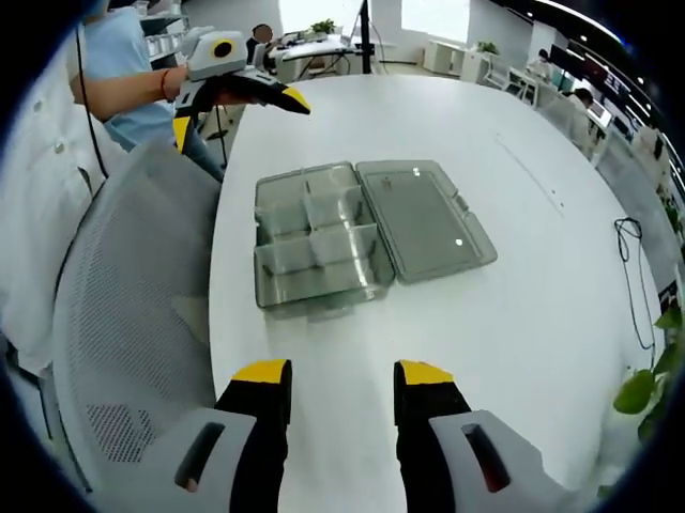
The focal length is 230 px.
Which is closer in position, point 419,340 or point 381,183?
point 419,340

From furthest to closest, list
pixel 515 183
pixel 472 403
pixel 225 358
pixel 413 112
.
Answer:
1. pixel 413 112
2. pixel 515 183
3. pixel 225 358
4. pixel 472 403

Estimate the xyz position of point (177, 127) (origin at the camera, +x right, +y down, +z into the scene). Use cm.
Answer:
(-16.8, -13.5, 15.1)

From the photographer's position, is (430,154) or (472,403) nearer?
(472,403)

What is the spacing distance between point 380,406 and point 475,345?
10.8 centimetres

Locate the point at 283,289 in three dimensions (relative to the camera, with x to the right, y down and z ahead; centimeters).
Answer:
(-6.2, 2.8, 22.4)

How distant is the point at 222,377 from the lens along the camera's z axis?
0.179m

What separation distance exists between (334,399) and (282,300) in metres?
0.107

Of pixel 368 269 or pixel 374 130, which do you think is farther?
pixel 374 130

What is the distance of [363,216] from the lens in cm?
24.3

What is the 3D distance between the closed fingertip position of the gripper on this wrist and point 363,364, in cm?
6.8

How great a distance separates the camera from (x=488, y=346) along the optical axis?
181 millimetres

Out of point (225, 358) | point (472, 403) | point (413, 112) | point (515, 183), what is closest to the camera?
point (472, 403)

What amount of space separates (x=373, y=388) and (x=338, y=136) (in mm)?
388

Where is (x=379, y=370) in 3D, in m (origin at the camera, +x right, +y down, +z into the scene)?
(0.032, 0.097, 0.182)

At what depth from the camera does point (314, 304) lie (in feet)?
0.573

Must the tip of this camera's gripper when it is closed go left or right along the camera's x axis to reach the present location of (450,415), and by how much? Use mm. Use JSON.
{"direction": "right", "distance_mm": 32}

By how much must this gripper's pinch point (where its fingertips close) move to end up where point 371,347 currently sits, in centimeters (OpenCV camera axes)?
(2.1, 1.6, 6.7)

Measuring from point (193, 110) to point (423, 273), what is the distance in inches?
11.52

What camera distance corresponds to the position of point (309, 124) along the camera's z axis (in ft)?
1.298

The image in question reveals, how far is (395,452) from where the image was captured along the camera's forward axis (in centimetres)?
14.1

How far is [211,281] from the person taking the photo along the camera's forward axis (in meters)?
0.232

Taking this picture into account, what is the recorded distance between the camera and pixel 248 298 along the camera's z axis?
0.221 m

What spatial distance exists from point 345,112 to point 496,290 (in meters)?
0.446

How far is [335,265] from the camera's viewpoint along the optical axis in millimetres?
234

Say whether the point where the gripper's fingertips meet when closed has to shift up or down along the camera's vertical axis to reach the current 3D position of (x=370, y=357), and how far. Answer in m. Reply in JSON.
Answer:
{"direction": "down", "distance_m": 0.024}

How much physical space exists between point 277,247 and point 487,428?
0.190 meters
